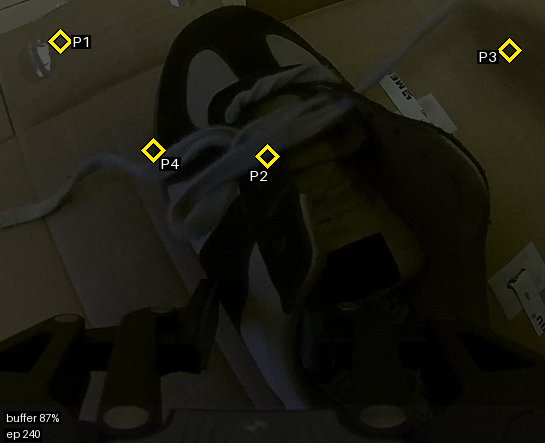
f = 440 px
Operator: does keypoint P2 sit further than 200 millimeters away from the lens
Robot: no
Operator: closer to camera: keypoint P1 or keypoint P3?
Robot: keypoint P1
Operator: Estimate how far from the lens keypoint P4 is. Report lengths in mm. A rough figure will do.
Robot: 229 millimeters
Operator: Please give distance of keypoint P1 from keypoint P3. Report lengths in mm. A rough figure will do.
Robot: 321 millimeters
